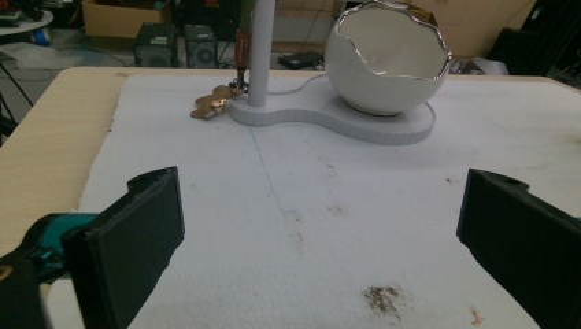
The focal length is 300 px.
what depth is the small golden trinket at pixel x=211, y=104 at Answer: 314 millimetres
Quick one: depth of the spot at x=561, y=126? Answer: 423 millimetres
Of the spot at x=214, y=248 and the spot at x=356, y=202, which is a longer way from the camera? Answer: the spot at x=356, y=202
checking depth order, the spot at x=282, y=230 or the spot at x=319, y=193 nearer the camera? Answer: the spot at x=282, y=230
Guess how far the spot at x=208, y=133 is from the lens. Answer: 288 millimetres
